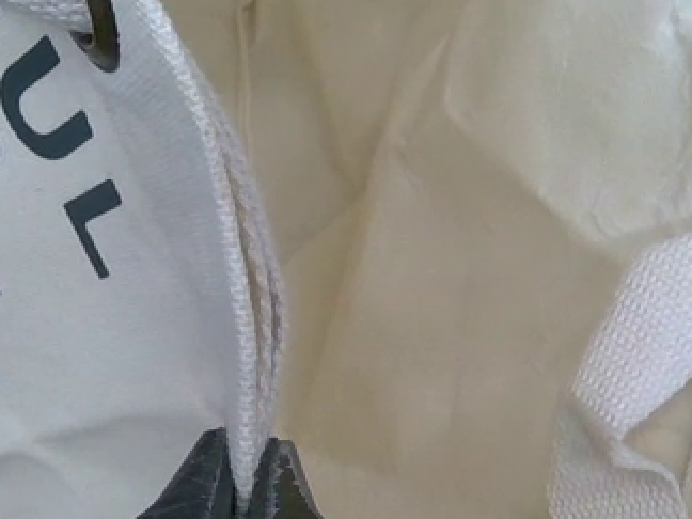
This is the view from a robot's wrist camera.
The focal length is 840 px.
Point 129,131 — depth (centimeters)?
roughly 13.6cm
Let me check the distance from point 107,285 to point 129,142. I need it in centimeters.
roughly 3.1cm
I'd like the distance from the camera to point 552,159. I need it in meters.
roughly 0.264m
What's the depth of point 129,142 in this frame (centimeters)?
roughly 13.8cm
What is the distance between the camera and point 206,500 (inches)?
roughly 4.3in
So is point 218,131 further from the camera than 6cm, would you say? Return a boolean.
true
